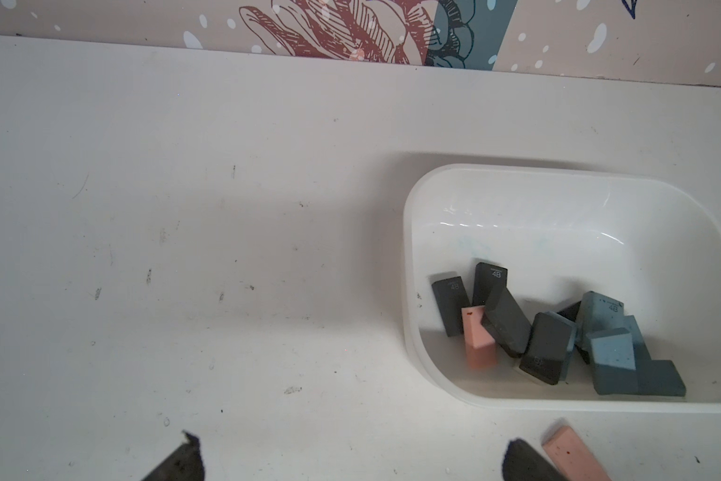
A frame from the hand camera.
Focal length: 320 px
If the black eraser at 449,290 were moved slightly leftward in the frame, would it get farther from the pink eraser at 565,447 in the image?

yes

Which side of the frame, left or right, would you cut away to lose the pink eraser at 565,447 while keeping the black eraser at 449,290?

right

